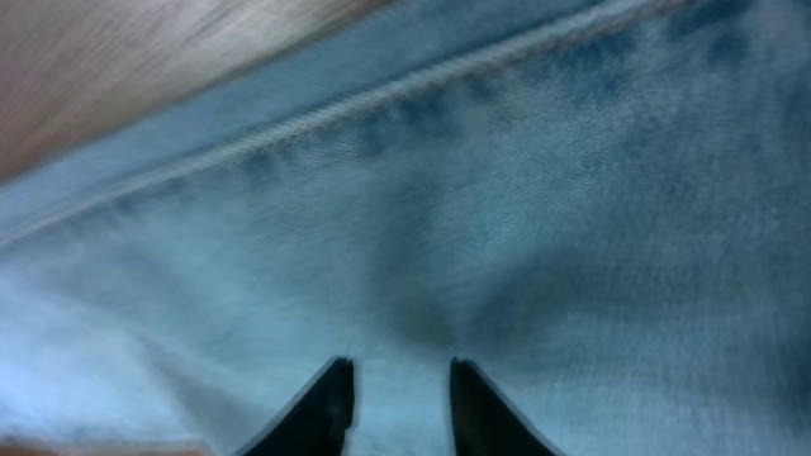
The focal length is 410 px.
In the wrist image, what vertical offset does the denim at pixel (494, 185) have from the end effector's pointing axis? Tell me briefly. It's 2 inches up.
gripper to the denim at pixel (494, 185): go left or go right? Tell me briefly. Right, I think.
Estimate the camera's range to the denim at pixel (494, 185). Tell me briefly. Depth: 3 inches.
